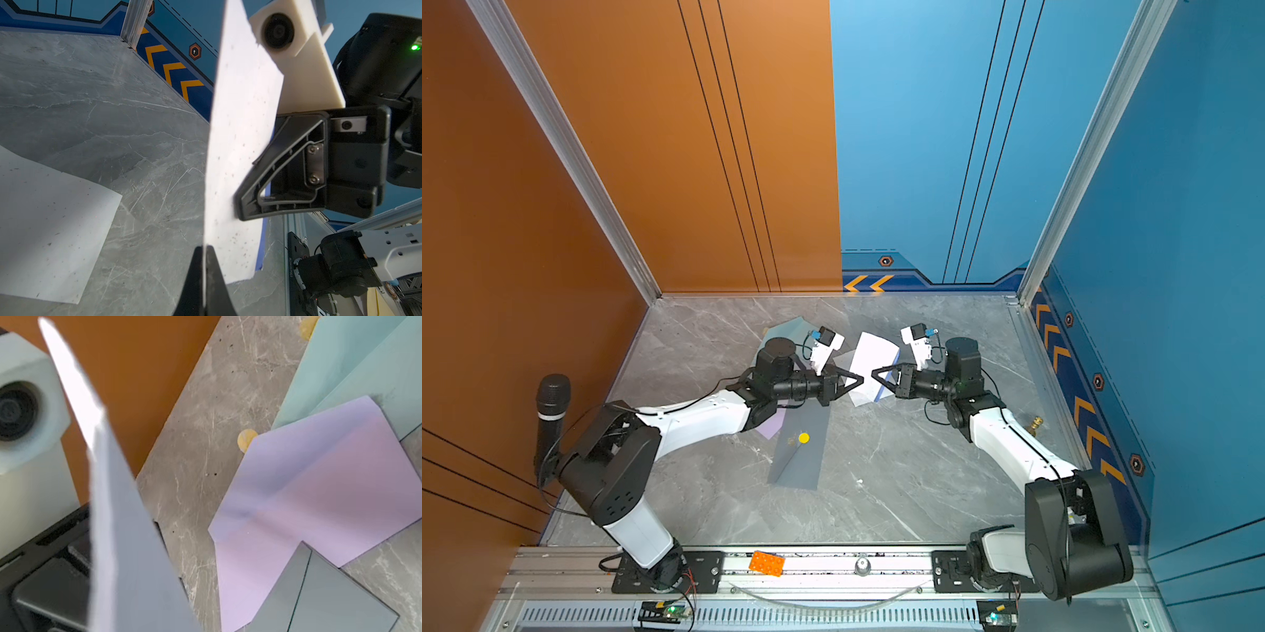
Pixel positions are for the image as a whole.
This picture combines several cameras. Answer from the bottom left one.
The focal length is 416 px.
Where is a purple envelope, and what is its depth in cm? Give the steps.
Pixel: (317, 493)
Opposite edges: (215, 553), (398, 441)
Size in the image = √((398 − 215)² + (553 − 441)²) = 215 px
True size ≈ 22.0 cm
Depth = focal length × true size ÷ size in the image = 416 × 22.0 ÷ 215 = 42.6 cm
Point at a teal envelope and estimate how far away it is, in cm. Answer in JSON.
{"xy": [415, 333], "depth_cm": 37.7}
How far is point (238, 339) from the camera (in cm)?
68.3
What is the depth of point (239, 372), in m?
0.628
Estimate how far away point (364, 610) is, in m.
0.301
